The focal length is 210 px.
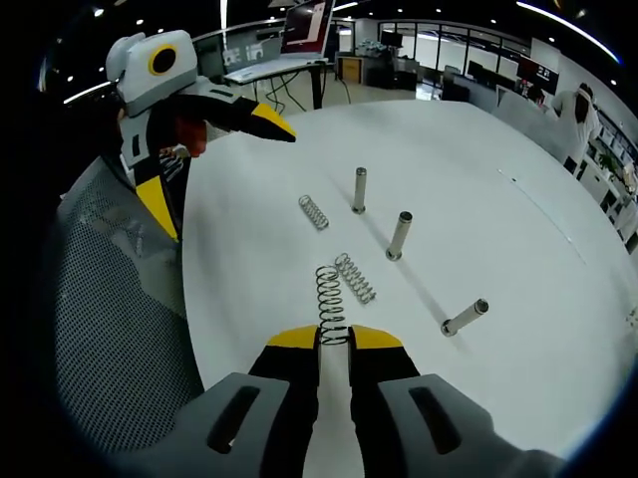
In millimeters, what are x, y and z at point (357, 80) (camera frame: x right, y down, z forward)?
(694, -3617, 3936)

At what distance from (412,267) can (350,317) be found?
0.081m

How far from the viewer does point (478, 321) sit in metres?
0.153

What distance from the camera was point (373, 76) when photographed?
3.715m

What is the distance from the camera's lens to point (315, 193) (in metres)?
0.279

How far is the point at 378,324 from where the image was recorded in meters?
0.166

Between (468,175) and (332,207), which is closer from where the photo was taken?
(332,207)

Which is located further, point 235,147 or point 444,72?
point 444,72

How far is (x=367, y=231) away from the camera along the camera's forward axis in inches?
9.19

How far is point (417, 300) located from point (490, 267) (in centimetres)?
10.9

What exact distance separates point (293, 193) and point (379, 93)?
441.5 cm

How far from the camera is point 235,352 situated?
0.498 feet

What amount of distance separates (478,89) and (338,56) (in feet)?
10.550

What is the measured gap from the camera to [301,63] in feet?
1.413

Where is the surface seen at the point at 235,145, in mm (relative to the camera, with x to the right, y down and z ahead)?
(-203, -197, 407)

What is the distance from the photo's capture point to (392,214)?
24.8cm

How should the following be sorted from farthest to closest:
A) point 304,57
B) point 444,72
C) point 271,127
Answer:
point 444,72 → point 304,57 → point 271,127
